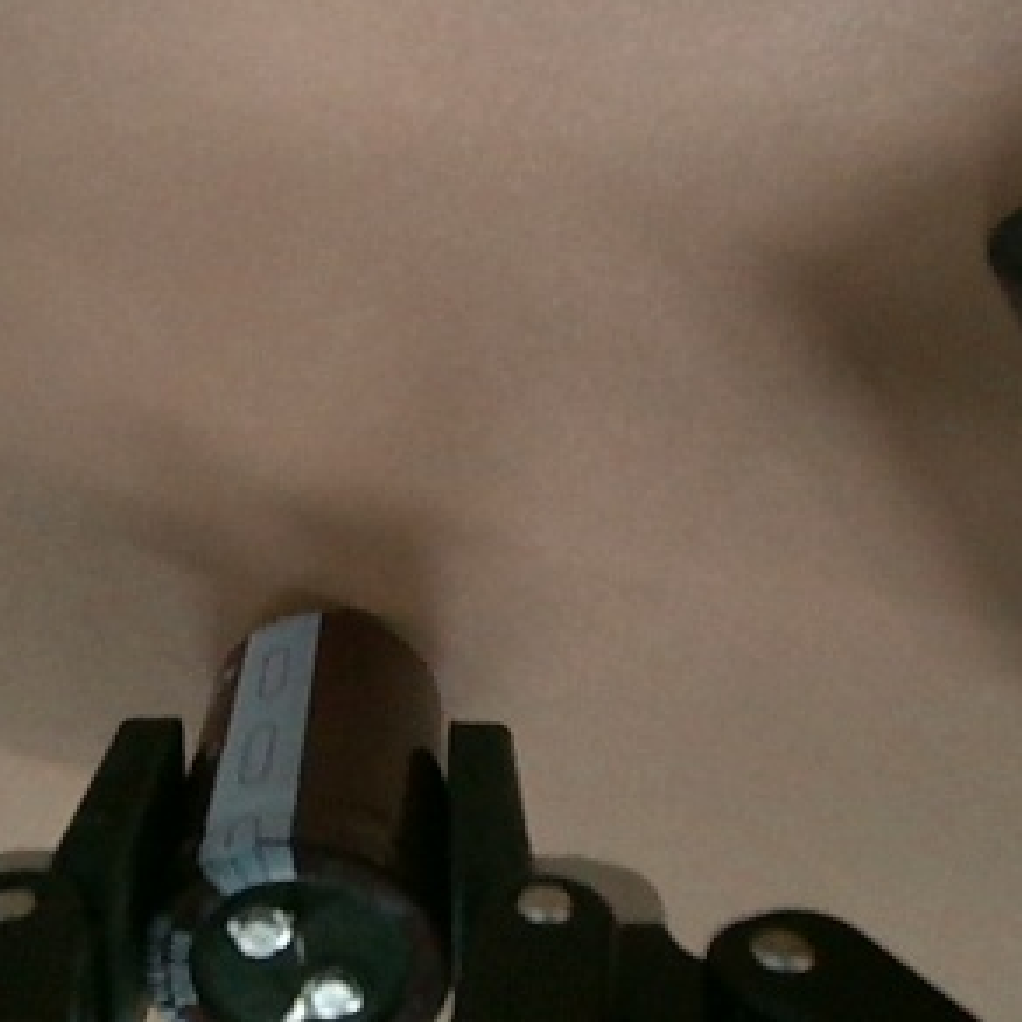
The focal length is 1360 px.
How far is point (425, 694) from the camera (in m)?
0.160
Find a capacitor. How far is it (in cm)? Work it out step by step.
Location: (302, 925)
Edges: (187, 847), (446, 847)
Size in the image = 446 − 187 = 259 px
Actual size ≈ 2.6 cm
Depth = focal length × actual size / size in the image = 1360 × 2.6 / 259 = 13.7 cm
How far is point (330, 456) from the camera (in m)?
0.159
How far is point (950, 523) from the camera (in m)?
0.163
